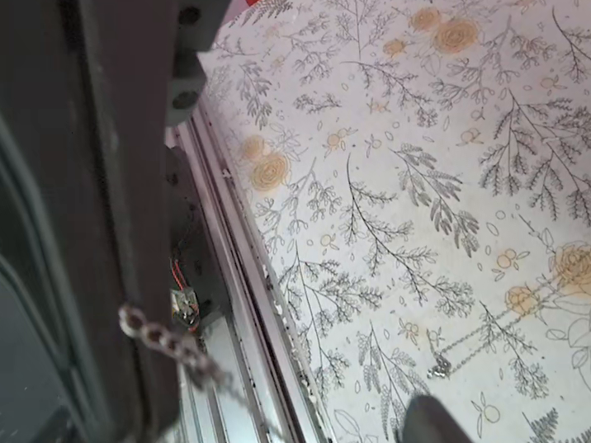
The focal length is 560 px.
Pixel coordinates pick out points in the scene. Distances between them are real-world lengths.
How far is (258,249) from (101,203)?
39.9cm

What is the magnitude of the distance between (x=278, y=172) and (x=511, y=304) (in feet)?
0.728

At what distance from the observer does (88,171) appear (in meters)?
0.078

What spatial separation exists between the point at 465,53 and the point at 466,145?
93mm

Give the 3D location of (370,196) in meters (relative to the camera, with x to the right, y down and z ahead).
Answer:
(0.057, -0.022, 0.453)

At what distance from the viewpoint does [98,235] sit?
77 mm

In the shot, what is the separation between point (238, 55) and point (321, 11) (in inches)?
4.22

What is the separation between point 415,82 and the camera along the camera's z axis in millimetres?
488

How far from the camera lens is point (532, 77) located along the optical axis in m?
0.438

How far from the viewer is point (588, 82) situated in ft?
1.361

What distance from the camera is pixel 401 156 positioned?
1.503ft

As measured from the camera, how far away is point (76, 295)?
7.5 cm

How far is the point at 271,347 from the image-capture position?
0.430 meters

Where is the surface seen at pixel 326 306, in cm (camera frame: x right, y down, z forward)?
(2.0, 5.3, 42.5)

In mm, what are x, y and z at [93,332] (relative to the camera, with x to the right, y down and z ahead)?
(-27, 13, 76)

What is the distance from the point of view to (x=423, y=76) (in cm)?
48.7

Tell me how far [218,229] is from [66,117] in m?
0.432

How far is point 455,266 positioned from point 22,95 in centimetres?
35.5
